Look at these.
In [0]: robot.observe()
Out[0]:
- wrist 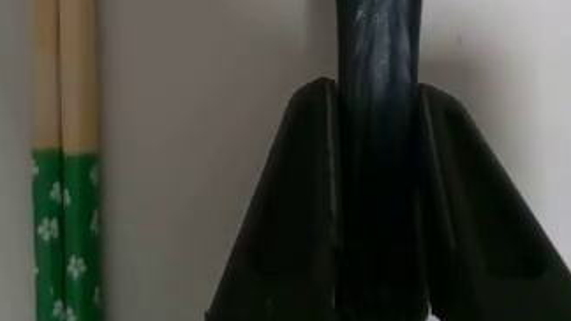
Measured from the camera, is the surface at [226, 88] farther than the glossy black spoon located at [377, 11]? yes
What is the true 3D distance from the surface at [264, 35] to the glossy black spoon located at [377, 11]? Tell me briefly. The distance is about 0.033 metres.
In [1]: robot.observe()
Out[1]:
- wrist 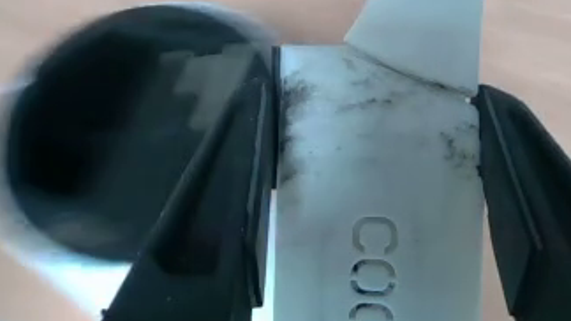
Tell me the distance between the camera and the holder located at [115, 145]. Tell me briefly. I'd say 0.286 metres.
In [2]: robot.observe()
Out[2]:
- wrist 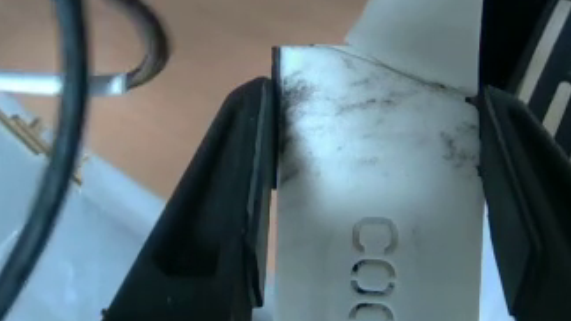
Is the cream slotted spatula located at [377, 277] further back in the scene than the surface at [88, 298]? no
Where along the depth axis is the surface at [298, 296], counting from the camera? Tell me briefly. Depth: 0.131 metres.
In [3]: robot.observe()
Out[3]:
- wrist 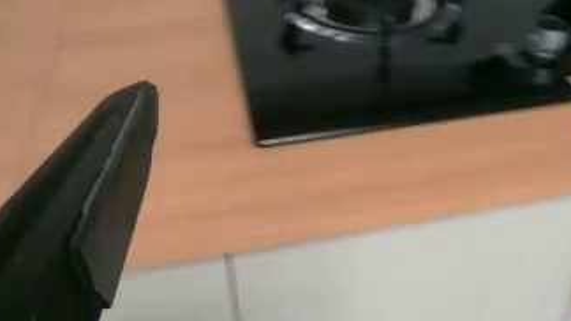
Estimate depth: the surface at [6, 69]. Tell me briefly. Maybe 0.581 metres.
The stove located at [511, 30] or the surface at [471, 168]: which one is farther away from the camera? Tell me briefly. Farther: the stove located at [511, 30]
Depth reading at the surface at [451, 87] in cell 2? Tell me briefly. Roughly 0.127 metres.
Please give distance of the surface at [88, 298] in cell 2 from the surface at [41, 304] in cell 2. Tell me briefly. Just about 0.111 metres.
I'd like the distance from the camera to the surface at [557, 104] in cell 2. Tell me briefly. Approximately 0.227 metres.
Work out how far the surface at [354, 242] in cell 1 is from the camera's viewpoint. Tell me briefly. About 0.126 metres.
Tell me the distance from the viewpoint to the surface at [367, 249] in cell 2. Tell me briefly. 0.128 metres or so.
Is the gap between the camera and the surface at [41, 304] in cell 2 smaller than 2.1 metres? yes
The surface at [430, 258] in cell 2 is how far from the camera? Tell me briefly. Around 0.127 metres.
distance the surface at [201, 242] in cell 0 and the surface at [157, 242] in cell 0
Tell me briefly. approx 0.011 metres
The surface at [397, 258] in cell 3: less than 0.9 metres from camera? yes
